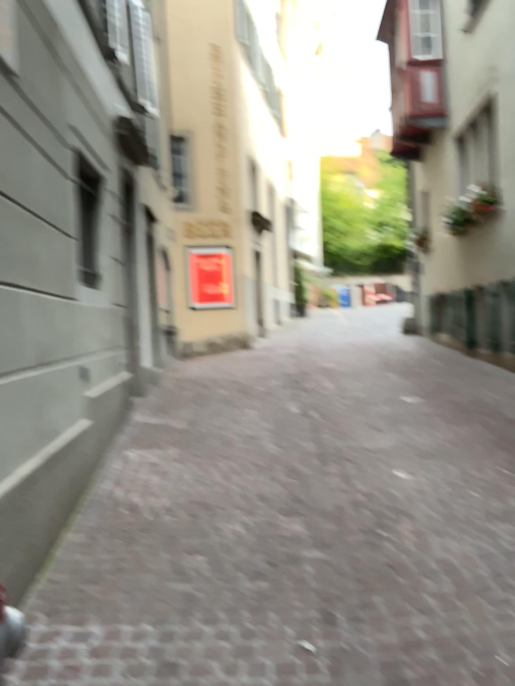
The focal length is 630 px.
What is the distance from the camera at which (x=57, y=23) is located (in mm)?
4122

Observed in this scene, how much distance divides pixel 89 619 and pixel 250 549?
95 centimetres

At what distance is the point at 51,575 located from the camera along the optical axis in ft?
9.92

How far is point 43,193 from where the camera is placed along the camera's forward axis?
3529mm

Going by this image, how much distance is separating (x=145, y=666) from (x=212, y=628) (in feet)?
1.11

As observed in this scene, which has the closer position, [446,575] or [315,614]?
[315,614]

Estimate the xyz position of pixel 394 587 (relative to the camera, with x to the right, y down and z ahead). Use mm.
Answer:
(619, 1108, 2835)

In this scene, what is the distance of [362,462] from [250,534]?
1513 mm

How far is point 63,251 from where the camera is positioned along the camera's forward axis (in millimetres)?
3952

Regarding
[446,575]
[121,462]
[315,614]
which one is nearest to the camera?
[315,614]

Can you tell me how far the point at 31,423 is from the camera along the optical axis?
10.0ft

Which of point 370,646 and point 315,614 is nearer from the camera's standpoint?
point 370,646

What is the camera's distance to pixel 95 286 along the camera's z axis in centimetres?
491

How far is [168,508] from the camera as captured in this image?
12.8 ft

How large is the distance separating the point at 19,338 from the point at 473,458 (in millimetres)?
3249

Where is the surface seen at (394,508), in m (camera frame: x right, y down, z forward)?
(0.83, 1.00, 3.79)

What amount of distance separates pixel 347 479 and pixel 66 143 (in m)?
2.93

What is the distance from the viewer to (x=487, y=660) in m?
2.23

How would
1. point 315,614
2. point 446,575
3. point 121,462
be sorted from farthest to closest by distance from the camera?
point 121,462 → point 446,575 → point 315,614

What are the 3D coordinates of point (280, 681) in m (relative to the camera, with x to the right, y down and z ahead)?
(0.08, 1.19, 2.19)

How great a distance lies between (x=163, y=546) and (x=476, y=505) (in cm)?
184

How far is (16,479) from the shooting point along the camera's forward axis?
108 inches
